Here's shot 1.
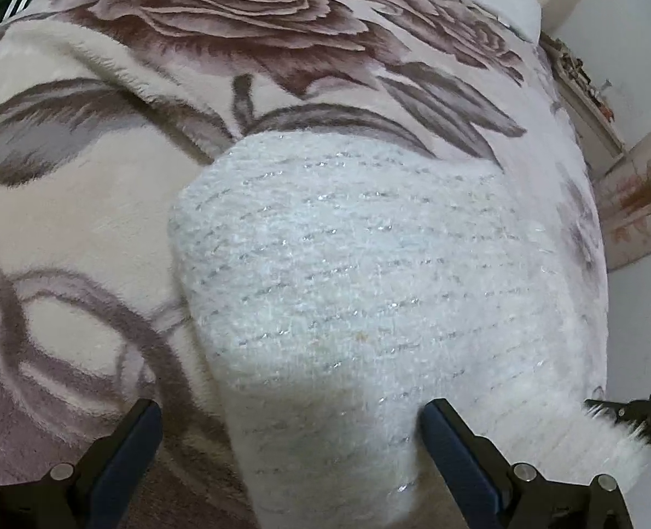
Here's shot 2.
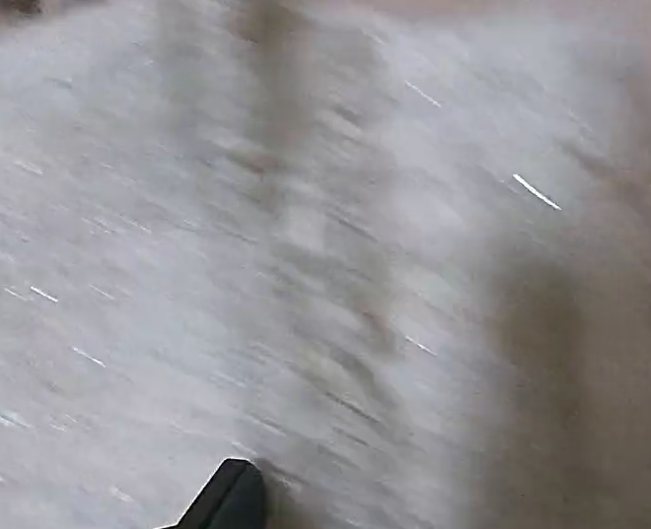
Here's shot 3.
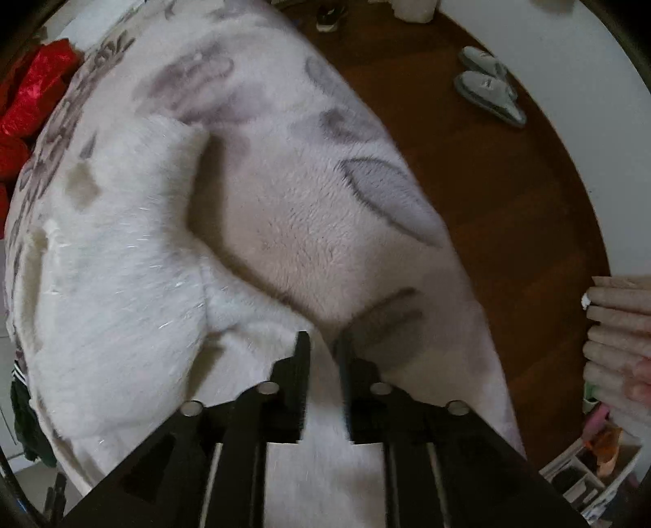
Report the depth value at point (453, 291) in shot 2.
Looks like 12.6 centimeters.
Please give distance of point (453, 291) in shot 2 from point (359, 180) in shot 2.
Somewhere around 3.4 centimeters.
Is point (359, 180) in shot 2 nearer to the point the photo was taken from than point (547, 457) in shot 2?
No
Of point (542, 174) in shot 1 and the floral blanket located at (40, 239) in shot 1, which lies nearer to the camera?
The floral blanket located at (40, 239) in shot 1 is nearer.
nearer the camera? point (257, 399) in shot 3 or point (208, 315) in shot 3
Point (257, 399) in shot 3 is closer.
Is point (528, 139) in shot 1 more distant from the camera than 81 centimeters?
No
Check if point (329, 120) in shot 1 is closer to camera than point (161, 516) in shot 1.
No
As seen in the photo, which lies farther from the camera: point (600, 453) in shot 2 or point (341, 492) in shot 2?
Point (341, 492) in shot 2 is further away.
